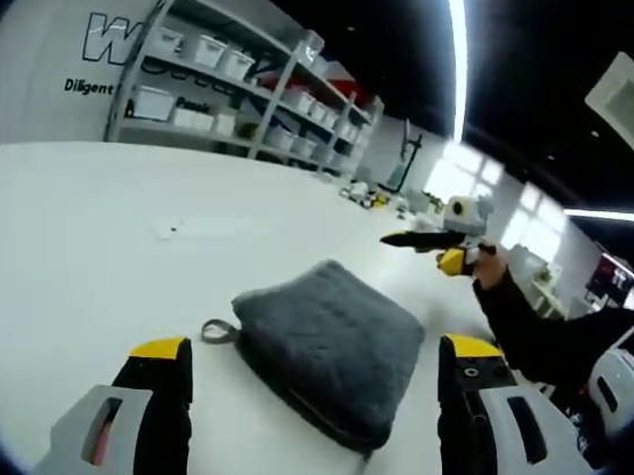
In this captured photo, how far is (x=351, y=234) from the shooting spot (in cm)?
67.1

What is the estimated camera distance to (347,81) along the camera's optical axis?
3.871 m

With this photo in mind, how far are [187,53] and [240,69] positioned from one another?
53.8 centimetres

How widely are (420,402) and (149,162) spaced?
2.511 feet

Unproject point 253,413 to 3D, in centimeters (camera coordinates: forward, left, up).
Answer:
(14.7, 4.8, -13.7)

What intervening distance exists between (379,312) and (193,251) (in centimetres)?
25.2

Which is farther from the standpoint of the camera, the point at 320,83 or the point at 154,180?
the point at 320,83

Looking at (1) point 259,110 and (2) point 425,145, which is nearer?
(1) point 259,110

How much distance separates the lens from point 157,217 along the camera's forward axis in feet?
1.070

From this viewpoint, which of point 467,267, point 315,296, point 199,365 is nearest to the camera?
point 199,365

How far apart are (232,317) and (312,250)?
257 millimetres

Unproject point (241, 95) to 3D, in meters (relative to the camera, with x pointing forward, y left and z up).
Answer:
(2.509, 0.918, 1.742)

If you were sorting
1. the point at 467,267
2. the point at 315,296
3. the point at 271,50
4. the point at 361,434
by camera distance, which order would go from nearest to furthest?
the point at 361,434 → the point at 315,296 → the point at 467,267 → the point at 271,50

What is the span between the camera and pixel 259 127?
232.9 centimetres

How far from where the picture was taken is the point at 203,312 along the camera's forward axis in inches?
8.67

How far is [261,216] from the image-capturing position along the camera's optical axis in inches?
20.40

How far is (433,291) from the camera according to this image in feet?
1.774

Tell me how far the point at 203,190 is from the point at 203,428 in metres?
0.504

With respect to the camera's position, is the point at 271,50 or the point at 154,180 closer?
the point at 154,180

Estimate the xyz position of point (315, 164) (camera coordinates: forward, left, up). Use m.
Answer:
(3.951, 0.017, 1.215)

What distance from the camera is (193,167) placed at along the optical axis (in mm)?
642

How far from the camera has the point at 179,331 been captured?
7.27 inches

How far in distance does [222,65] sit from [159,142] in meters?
1.009
